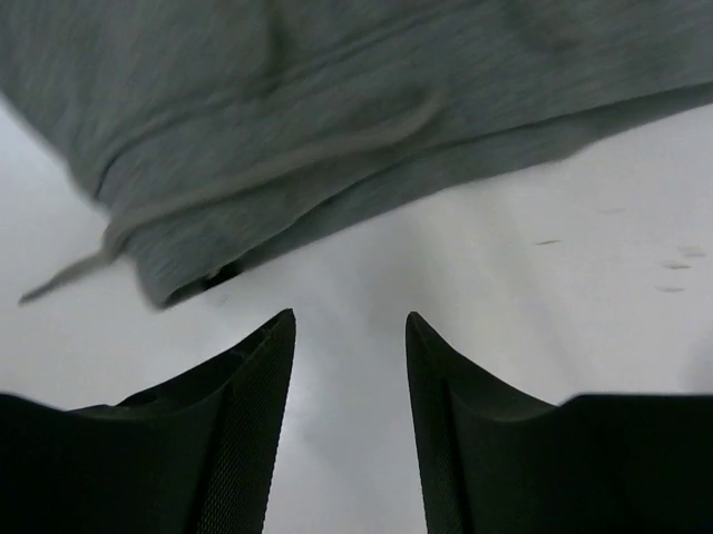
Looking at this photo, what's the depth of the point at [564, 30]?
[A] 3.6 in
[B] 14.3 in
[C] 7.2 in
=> C
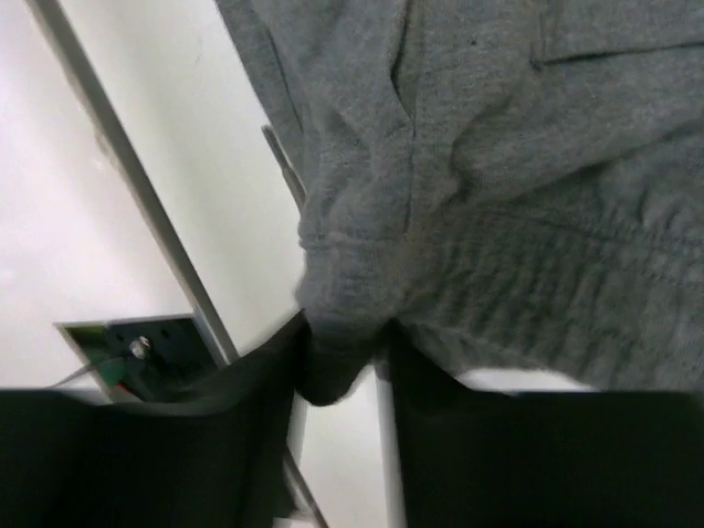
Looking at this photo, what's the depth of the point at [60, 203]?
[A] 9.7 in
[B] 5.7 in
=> A
